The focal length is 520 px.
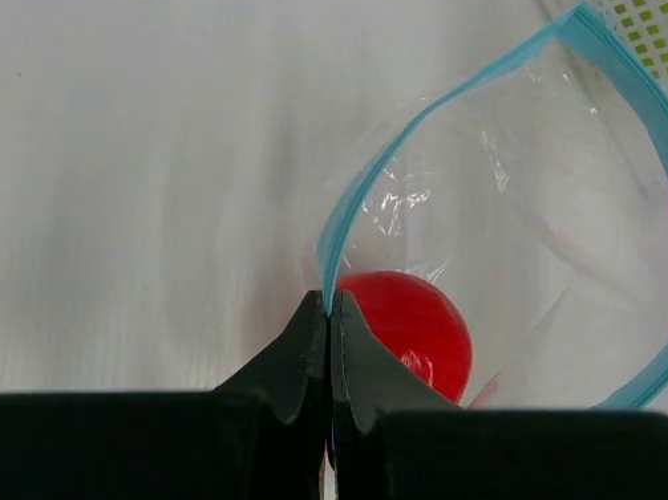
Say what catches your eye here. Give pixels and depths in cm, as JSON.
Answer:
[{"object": "round red plastic fruit", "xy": [415, 332], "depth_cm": 21.9}]

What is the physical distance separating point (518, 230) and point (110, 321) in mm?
269

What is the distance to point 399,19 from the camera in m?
0.323

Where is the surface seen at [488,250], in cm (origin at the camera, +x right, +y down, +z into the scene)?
(10.2, 0.0, 34.7)

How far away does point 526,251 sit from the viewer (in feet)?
1.200

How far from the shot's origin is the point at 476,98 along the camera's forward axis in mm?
351

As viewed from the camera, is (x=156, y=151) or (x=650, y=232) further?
(x=650, y=232)

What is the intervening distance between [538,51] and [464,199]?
5.66 inches

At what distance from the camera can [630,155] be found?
1.412 feet

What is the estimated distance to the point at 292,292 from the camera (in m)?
0.273

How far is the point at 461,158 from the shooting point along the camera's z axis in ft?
1.115

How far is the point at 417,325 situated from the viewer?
221 millimetres

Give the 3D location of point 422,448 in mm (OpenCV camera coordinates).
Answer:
(5, 12, 32)

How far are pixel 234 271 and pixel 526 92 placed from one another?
259mm

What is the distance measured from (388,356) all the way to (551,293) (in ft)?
1.035

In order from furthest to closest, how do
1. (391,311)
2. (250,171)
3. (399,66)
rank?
1. (399,66)
2. (250,171)
3. (391,311)

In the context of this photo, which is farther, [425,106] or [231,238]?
[425,106]

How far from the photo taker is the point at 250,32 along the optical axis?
27.0 centimetres
